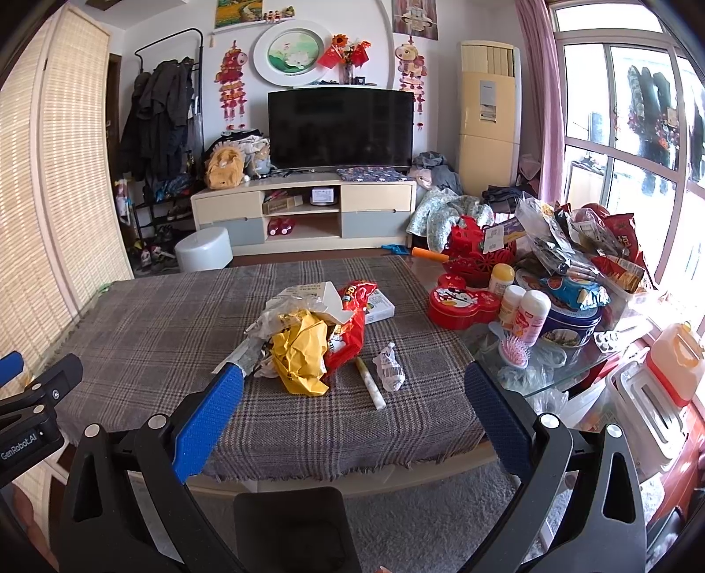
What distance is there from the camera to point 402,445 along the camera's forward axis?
0.33m

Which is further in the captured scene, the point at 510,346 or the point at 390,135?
the point at 390,135

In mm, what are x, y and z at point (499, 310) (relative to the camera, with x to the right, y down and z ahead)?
(297, 43, 488)

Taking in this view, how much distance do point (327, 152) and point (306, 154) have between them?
15.3cm

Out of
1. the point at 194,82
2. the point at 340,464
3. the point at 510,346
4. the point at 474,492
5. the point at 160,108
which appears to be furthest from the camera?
the point at 194,82

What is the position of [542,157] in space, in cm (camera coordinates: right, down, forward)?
(129.2, -89.6, 134.3)

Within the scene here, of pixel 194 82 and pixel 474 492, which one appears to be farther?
pixel 194 82

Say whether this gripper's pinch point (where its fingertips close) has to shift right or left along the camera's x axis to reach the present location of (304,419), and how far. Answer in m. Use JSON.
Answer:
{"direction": "left", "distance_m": 0.065}

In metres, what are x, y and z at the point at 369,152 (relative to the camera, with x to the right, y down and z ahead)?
(0.128, -1.005, 1.814)

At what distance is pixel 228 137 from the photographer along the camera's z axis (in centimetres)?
154.2

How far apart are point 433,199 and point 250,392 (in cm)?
168.5

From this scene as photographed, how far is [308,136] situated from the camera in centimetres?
170.0

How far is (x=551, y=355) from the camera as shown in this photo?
0.42 meters

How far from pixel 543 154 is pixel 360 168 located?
4.335ft

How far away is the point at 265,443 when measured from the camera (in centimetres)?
29.4

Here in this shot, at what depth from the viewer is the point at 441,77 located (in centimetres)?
161.2

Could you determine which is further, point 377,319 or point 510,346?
point 377,319

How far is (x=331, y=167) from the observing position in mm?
1843

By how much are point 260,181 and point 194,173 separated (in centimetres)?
61.7

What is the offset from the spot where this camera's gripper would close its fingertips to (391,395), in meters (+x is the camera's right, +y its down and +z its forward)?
(0.056, 0.115, 0.236)

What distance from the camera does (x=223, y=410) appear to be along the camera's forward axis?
0.290ft

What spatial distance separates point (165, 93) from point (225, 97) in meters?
0.54

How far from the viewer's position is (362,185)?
155.7 cm

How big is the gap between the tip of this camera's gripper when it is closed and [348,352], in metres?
0.25

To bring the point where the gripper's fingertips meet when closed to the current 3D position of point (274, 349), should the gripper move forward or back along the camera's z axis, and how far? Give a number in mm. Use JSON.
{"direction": "forward", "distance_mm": 225}

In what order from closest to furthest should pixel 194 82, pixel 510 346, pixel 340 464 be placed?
pixel 340 464
pixel 510 346
pixel 194 82

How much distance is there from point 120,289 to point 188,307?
1.125ft
